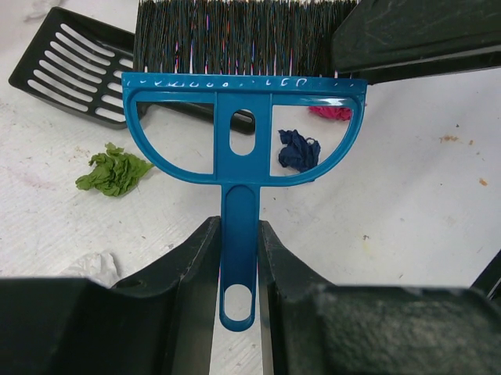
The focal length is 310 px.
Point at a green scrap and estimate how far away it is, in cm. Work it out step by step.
Pixel: (119, 169)
Edges: (91, 160), (132, 187)
Apparent size = sqrt((132 - 91)^2 + (187 - 160)^2) = 49 px
Physical size ≈ 4.7 cm
Distance = focal length * physical size / apparent size = 310 * 4.7 / 49 = 29.7 cm
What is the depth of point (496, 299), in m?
0.305
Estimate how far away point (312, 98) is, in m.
0.134
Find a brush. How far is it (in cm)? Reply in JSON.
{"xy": [253, 56], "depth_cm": 13.2}
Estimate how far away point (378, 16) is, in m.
0.094
